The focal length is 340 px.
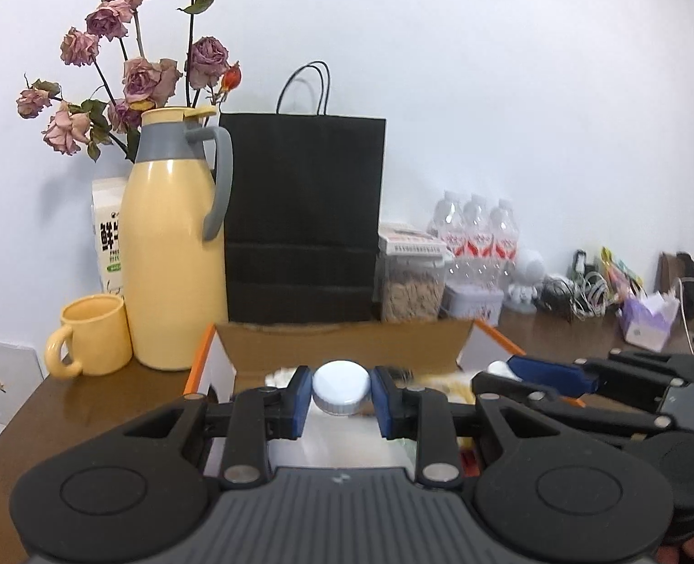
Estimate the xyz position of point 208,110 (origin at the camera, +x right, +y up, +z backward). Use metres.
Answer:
(-0.150, 0.188, -0.316)

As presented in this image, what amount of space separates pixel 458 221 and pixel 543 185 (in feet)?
0.828

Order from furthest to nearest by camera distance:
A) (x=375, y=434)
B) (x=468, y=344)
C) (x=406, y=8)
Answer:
(x=406, y=8) → (x=468, y=344) → (x=375, y=434)

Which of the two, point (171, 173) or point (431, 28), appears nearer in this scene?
point (171, 173)

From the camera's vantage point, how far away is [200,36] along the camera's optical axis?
462mm

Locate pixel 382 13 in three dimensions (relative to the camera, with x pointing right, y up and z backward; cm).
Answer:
(7.0, 51.4, -49.9)

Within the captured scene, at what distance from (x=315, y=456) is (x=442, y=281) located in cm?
41.8

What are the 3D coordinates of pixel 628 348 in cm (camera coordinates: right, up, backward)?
(56.6, -12.7, -49.7)

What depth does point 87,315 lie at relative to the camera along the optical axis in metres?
0.367

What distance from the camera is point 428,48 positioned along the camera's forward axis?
21.09 inches

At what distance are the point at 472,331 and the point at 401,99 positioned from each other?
43.5cm

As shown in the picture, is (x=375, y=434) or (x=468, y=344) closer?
(x=375, y=434)

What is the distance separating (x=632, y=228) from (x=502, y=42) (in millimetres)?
649

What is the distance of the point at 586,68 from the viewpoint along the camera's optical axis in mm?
576

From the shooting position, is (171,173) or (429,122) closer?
(171,173)

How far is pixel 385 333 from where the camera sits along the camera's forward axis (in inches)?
15.56

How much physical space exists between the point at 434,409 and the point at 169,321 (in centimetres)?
35.2

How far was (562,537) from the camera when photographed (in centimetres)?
3.4

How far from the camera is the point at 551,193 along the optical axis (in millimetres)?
667

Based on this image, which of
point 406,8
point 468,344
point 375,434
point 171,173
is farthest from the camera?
point 406,8

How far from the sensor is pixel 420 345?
1.345ft

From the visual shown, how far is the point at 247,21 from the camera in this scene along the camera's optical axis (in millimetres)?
469

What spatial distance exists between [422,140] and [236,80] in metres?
0.381
